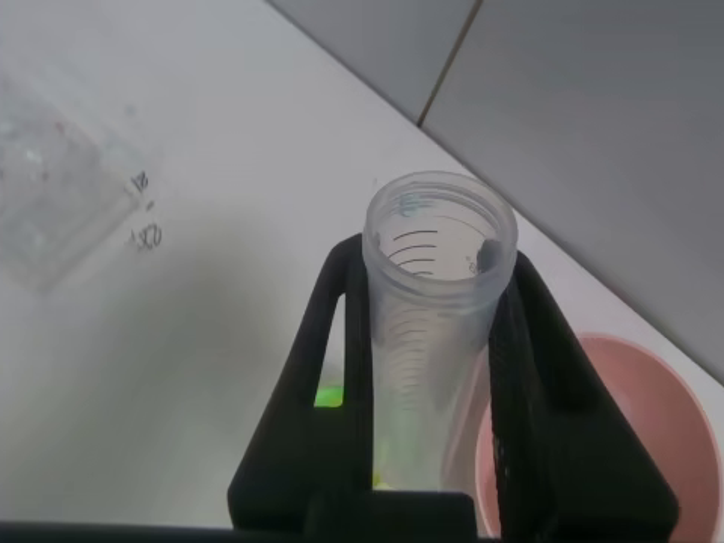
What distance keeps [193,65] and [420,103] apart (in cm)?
16.8

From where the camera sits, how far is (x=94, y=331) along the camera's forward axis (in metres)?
0.31

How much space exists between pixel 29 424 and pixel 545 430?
1.048 feet

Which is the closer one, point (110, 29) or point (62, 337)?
point (62, 337)

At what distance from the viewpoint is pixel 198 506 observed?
0.966ft

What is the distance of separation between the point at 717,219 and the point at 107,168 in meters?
0.37

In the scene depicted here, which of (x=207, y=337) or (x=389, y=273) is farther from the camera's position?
(x=207, y=337)

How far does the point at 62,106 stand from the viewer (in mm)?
342

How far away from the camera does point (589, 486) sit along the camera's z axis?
0.213ft

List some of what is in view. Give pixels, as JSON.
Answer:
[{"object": "emptied clear test tube", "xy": [436, 302]}]

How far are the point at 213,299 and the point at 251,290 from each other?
0.03 meters

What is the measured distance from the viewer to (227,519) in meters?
0.29

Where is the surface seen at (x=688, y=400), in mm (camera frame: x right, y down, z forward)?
(194, 76, 278)

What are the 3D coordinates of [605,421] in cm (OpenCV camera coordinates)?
(3.8, 2.3, 7.4)

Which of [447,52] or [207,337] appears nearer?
[447,52]

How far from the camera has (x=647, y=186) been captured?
271 millimetres

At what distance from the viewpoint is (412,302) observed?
0.10m

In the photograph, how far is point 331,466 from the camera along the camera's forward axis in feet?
0.23
